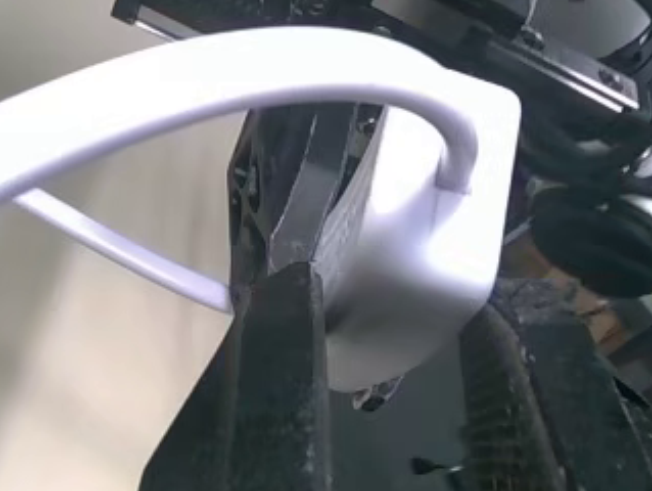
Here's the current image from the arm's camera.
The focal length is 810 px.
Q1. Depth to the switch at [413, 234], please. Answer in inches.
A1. 3.1 inches.

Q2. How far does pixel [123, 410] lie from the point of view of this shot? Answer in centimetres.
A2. 24.6 centimetres.

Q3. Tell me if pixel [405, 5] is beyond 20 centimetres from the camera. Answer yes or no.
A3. No.

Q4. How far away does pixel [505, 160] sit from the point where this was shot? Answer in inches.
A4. 3.2 inches.

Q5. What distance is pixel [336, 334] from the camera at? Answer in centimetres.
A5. 9.1 centimetres.

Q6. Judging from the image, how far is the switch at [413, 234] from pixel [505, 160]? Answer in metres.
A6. 0.013 metres.

